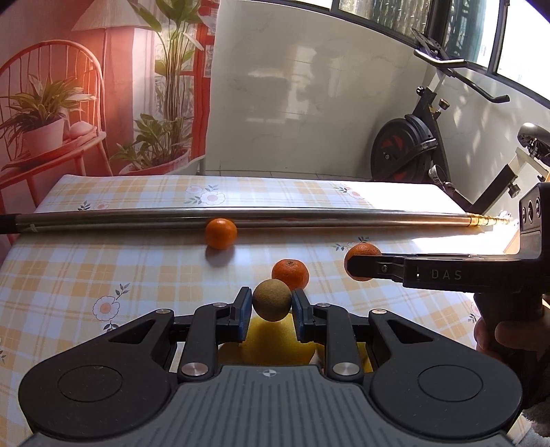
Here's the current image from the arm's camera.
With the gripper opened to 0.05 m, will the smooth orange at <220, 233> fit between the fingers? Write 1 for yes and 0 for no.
1
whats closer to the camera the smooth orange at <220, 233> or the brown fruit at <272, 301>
the brown fruit
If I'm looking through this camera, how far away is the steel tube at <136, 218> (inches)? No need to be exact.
approximately 12 in
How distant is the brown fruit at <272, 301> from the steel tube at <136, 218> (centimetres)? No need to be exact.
approximately 23 cm
